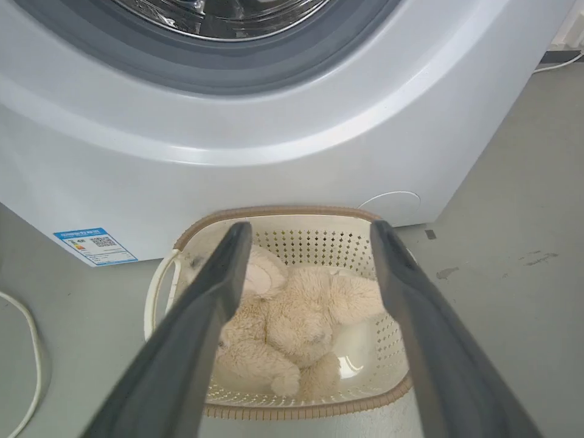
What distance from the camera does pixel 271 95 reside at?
30.0 centimetres

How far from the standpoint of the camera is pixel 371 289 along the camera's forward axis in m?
0.386

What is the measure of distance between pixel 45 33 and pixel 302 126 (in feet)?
0.755

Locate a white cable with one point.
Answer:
(16, 303)

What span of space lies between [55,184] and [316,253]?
1.144ft

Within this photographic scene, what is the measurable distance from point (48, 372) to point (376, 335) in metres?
0.494

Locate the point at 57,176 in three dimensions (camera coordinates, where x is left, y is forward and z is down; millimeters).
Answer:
(254, 338, -46)

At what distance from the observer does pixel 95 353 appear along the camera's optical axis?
1.561 ft

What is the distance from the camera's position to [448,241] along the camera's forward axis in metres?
0.536

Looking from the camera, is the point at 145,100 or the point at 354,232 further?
the point at 354,232

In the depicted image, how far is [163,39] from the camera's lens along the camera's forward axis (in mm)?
299

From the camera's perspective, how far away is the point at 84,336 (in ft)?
1.611

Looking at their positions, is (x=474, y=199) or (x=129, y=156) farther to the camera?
(x=474, y=199)

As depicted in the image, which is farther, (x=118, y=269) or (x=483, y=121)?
(x=118, y=269)

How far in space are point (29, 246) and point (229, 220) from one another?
17.37 inches

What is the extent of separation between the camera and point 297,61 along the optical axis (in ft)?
0.888

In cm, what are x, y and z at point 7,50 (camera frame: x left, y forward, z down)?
(22.8, 24.1, -13.6)

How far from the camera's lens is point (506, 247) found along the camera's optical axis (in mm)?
519

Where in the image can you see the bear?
(299, 316)
